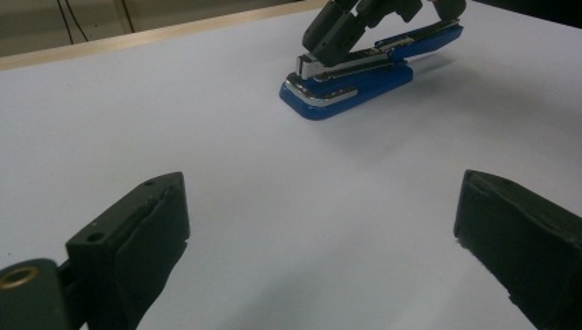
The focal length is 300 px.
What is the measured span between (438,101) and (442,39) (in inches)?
3.25

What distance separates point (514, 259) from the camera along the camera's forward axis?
70mm

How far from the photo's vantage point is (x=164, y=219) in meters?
0.079

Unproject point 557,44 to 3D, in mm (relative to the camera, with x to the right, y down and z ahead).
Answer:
(346, -156, 384)

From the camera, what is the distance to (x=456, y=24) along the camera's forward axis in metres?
0.316

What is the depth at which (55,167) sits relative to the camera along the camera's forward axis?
0.199 metres

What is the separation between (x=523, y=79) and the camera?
1.032 ft

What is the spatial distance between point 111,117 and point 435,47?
31.8cm

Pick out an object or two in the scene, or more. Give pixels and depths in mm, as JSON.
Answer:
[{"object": "stapler", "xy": [346, 79], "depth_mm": 259}]

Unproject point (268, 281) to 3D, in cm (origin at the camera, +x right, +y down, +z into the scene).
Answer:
(-1.2, 5.8, 15.0)

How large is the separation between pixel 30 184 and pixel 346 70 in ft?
0.795

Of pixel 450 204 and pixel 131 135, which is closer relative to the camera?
pixel 450 204

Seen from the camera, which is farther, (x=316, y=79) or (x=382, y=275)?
(x=316, y=79)

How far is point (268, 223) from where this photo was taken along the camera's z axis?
0.571 feet

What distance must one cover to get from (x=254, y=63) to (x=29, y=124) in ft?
0.656

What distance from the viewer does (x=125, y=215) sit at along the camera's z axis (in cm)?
6.9

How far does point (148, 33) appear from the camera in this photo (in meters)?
0.416
